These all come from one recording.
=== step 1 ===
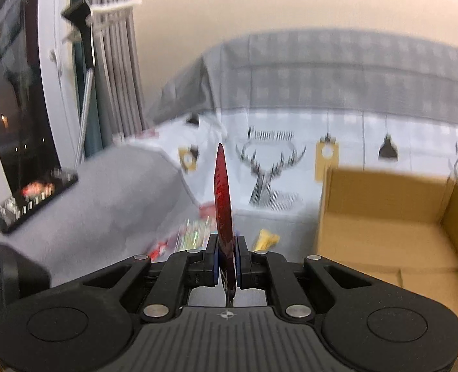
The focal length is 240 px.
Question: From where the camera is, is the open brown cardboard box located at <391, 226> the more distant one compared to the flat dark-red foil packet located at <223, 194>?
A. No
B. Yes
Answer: B. Yes

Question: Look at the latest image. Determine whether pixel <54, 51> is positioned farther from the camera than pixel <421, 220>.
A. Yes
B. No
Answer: A. Yes

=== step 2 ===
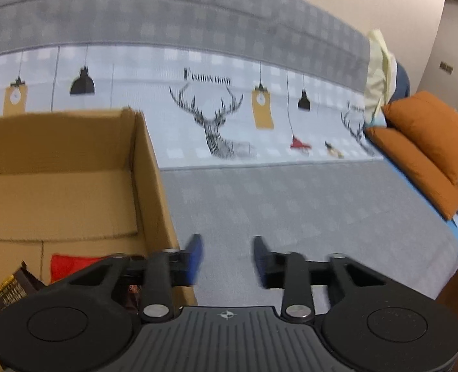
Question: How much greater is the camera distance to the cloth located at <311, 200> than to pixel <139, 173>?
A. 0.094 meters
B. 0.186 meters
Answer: B. 0.186 meters

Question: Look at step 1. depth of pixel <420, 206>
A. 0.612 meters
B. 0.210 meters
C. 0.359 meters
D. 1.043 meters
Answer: C. 0.359 meters

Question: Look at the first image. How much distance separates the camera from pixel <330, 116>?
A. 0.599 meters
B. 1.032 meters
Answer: A. 0.599 meters

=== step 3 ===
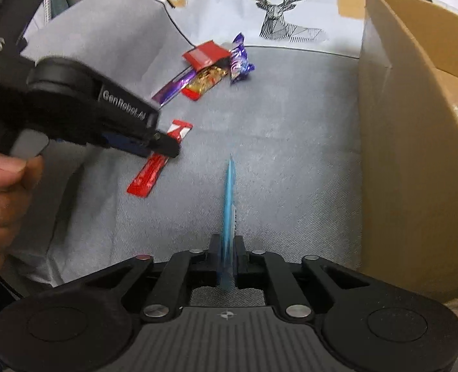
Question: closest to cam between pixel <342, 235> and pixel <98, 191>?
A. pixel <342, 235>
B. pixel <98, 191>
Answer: A. pixel <342, 235>

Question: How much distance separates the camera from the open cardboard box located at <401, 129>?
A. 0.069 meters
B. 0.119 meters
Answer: B. 0.119 meters

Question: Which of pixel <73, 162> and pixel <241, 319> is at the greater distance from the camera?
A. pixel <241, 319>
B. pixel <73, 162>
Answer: B. pixel <73, 162>

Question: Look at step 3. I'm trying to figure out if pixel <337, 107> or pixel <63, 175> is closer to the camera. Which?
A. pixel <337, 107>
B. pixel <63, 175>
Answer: B. pixel <63, 175>

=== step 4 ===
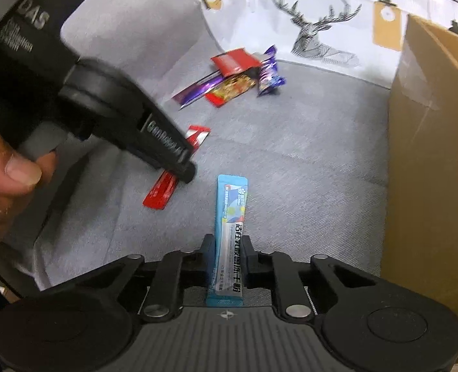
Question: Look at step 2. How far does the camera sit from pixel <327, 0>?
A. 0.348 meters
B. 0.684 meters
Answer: B. 0.684 meters

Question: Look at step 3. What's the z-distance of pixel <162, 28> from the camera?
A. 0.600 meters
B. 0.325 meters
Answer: B. 0.325 meters

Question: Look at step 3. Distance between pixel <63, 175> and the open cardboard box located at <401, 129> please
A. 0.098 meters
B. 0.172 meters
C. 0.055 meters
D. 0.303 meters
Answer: D. 0.303 meters

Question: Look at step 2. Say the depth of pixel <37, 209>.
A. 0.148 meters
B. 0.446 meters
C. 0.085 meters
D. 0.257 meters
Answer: D. 0.257 meters

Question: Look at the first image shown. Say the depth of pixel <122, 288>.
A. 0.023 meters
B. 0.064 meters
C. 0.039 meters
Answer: B. 0.064 meters

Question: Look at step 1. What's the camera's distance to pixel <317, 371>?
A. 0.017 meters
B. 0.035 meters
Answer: B. 0.035 meters

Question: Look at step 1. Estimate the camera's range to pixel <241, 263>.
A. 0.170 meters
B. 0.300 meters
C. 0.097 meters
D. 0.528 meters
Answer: C. 0.097 meters

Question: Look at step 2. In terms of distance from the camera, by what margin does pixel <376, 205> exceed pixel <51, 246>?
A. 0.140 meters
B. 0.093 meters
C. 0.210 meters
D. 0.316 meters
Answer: D. 0.316 meters

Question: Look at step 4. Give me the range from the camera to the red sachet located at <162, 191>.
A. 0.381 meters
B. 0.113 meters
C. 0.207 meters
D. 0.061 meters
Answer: C. 0.207 meters

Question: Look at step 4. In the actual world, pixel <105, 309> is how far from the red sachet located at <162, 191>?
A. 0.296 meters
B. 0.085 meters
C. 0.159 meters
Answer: C. 0.159 meters

